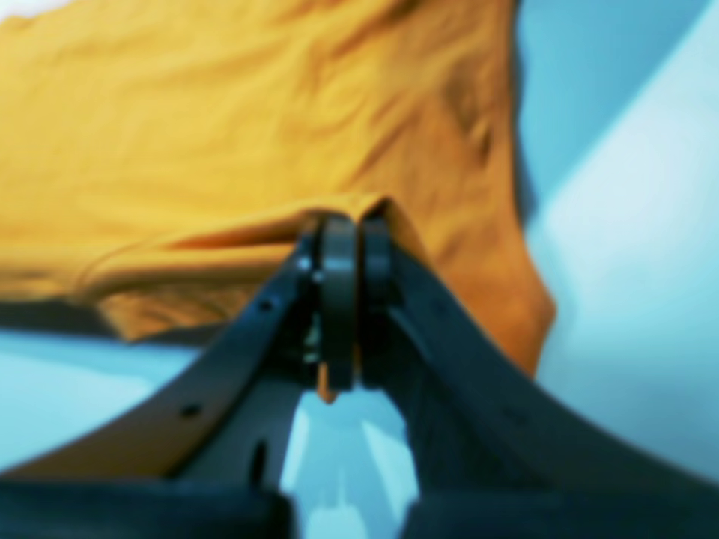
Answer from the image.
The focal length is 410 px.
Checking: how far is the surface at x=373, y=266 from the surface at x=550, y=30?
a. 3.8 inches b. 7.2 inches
b
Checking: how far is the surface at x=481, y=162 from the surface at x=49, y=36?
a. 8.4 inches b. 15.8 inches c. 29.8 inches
b
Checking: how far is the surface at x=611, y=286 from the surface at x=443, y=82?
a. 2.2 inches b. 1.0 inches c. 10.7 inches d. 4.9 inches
d
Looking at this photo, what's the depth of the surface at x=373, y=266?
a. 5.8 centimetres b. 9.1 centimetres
b
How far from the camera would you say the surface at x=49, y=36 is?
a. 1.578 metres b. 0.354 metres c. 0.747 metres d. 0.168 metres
b
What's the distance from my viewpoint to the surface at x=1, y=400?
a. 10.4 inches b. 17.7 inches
a
